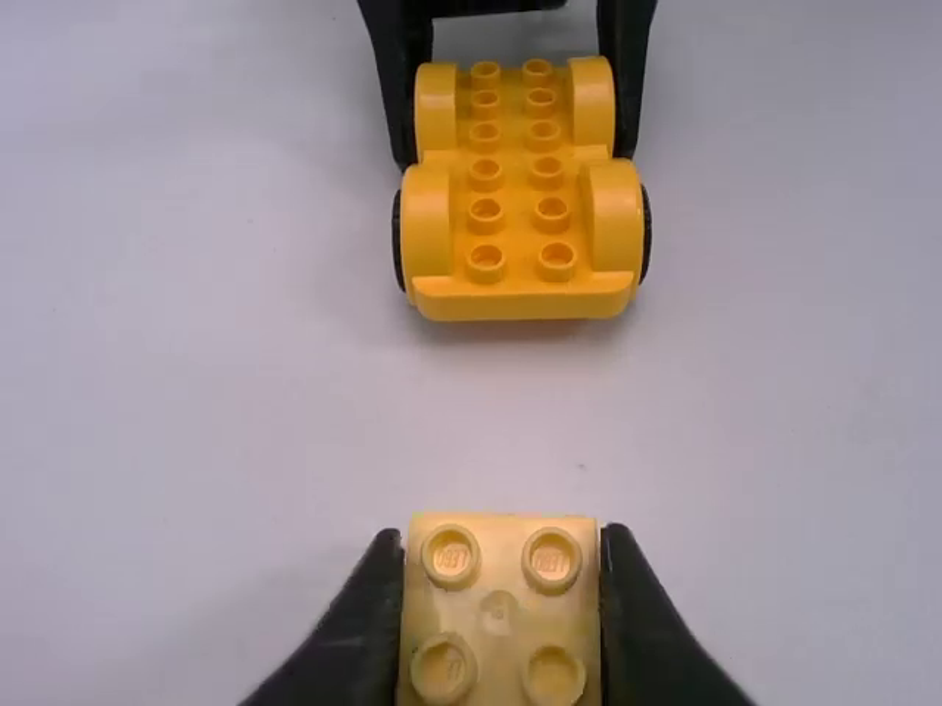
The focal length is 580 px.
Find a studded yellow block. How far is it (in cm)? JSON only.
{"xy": [502, 628], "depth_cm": 8.3}
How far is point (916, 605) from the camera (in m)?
0.112
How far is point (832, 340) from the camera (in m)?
0.147
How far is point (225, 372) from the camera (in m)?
0.147
